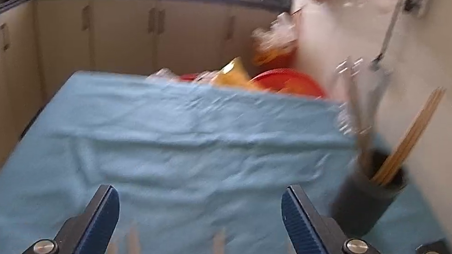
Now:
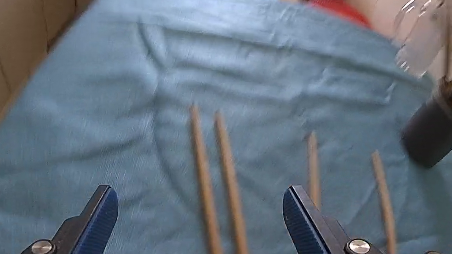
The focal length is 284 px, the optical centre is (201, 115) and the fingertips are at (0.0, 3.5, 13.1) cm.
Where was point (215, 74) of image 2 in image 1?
[135, 183]
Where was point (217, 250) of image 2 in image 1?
out of view
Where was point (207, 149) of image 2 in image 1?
out of view
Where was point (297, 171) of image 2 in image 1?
out of view
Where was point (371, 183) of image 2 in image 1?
out of view
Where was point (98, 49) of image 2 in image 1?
[37, 167]
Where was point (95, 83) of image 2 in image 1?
[34, 198]
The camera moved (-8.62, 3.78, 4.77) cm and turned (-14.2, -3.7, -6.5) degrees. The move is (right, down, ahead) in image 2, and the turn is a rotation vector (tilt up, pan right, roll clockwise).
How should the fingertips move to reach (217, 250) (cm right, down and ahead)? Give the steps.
Match in image 1: out of view, so can't triangulate
Depth ≈ 19.1 cm
Right of the camera ≈ 1.2 cm
Down from the camera ≈ 9.9 cm
From the fingertips = (right, down, depth) − fingertips = (1.2, 9.9, 19.1) − (0.0, 3.5, 13.1) = (1.2, 6.4, 6.0) cm
Would closing now pinch that exact spot? no
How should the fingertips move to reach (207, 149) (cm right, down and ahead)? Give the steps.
Match in image 1: out of view, so can't triangulate
Depth ≈ 25.3 cm
Right of the camera = (x − centre x) × depth ÷ focal length = (207 − 201) × 25.3 ÷ 284 = 0.5 cm
Down from the camera = (y − centre y) × depth ÷ focal length = (149 − 115) × 25.3 ÷ 284 = 3.0 cm
From the fingertips = (right, down, depth) − fingertips = (0.5, 3.0, 25.3) − (0.0, 3.5, 13.1) = (0.5, -0.5, 12.2) cm
Would closing now pinch that exact spot? no
